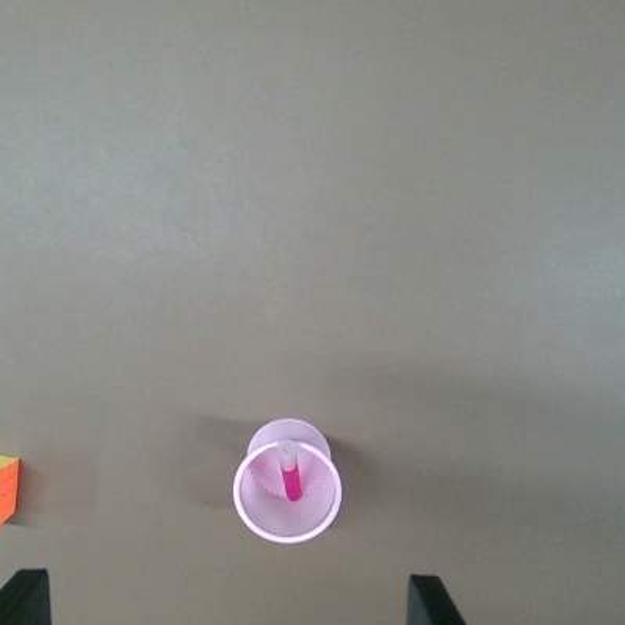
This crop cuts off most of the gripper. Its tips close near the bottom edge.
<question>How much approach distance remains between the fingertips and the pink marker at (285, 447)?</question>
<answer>Around 333 millimeters to go.</answer>
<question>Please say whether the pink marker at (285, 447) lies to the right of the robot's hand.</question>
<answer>yes</answer>
